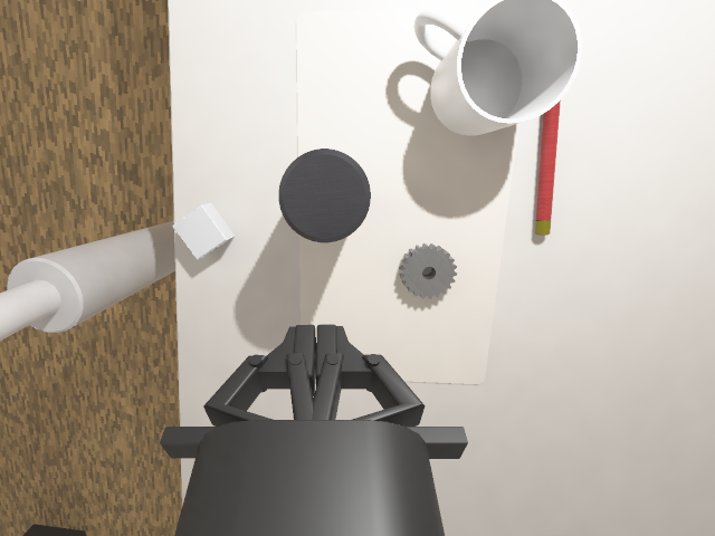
> closest to cam between the mug at (502, 63) and the can at (324, 195)?
The can
> What is the depth value of the gear at (435, 277)?
Around 37.5 centimetres
> I want to know how far the surface at (587, 481) is from the camera.
Around 46.6 centimetres
